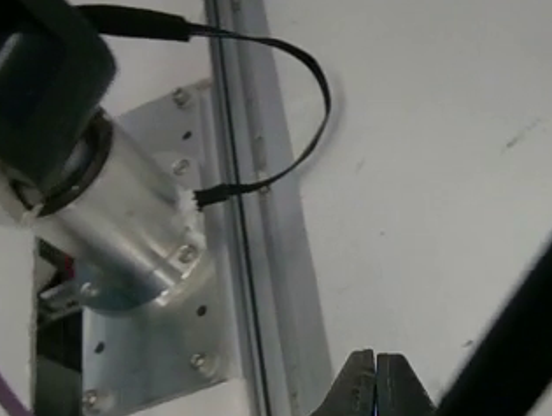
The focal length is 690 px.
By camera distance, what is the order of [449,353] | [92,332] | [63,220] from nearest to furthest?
[449,353]
[63,220]
[92,332]

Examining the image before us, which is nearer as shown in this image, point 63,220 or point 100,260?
point 63,220

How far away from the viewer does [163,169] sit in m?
0.365

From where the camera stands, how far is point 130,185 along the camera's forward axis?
1.090ft

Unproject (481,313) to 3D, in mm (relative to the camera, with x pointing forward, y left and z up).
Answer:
(295, -91, -47)

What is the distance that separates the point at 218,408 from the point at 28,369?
12.5cm

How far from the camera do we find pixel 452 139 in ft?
1.154

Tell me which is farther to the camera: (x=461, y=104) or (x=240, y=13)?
(x=240, y=13)

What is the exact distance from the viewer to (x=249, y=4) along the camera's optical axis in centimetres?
48.2

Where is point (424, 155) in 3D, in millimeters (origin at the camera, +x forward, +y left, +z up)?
(354, -77, 27)

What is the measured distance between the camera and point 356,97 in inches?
15.58

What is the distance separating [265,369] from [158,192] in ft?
0.330

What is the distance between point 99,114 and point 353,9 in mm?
188

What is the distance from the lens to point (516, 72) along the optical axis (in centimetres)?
35.6

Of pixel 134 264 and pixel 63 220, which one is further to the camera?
pixel 134 264

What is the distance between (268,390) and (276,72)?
20.1cm

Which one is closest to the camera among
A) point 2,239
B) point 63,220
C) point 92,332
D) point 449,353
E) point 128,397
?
point 449,353

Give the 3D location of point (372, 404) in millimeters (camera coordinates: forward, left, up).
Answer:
(110, -16, -32)

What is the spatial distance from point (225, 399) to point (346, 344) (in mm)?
61

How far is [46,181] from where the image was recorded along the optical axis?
0.279 metres

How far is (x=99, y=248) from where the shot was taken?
1.109ft

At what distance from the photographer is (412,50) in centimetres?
39.6

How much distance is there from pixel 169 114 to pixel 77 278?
0.367 feet
